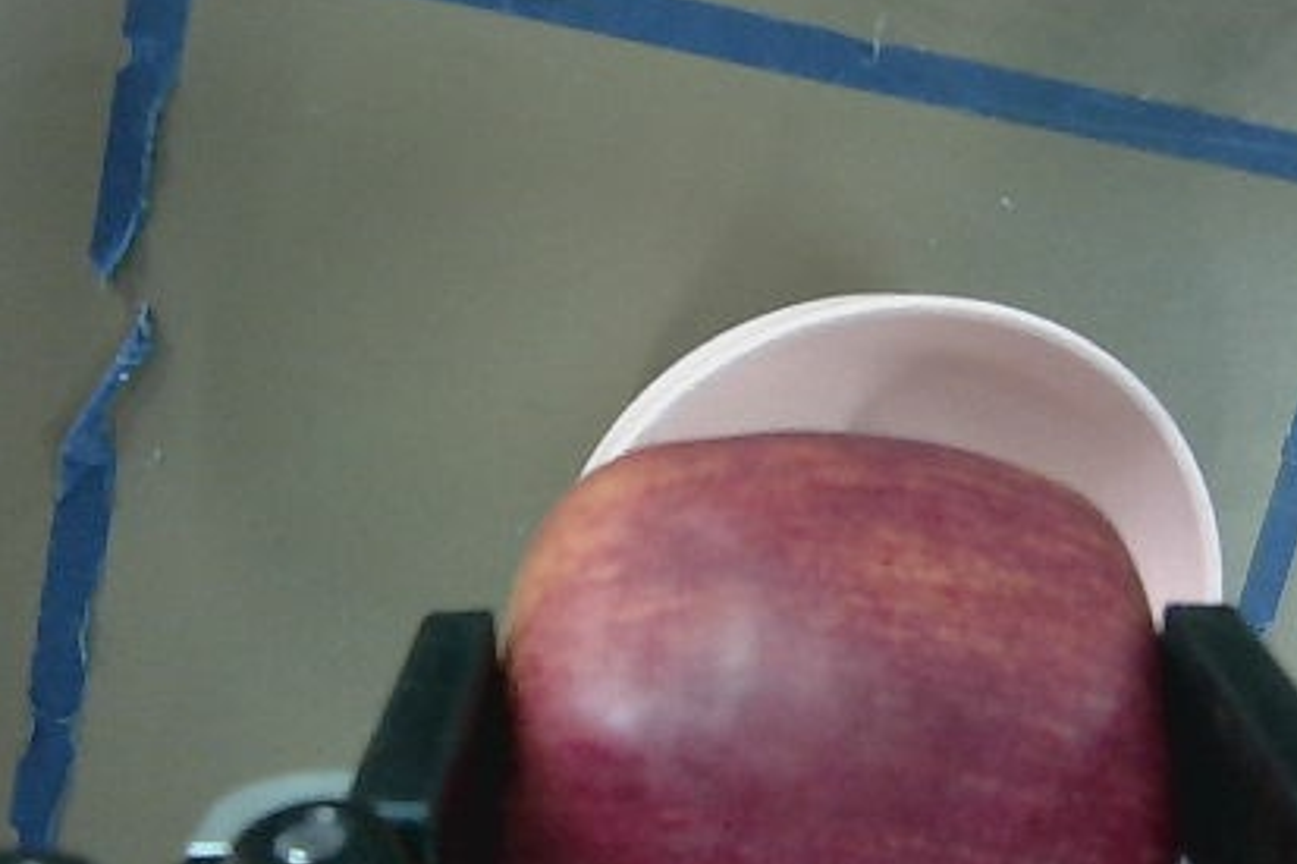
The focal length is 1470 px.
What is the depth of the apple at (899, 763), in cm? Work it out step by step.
Real size ≈ 6.1 cm
Edges: (516, 763), (1166, 763)
Size in the image = 1166 − 516 = 650 px
Distance from the camera = focal length × real size ÷ size in the image = 1470 × 6.1 ÷ 650 = 13.8 cm
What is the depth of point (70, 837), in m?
0.28
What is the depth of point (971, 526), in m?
0.14
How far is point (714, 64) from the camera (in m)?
0.27
